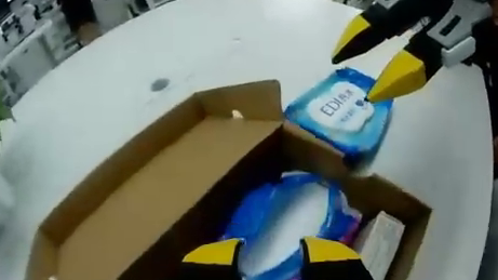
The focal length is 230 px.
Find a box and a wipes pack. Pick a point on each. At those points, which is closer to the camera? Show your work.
Box: pixel (163, 195), depth ≈ 17.9 cm
Wipes pack: pixel (334, 112), depth ≈ 28.3 cm
Comparison: 17.9 < 28.3
Answer: box
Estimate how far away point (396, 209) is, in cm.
16.5
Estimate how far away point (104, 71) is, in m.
0.448
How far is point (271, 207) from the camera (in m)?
0.187
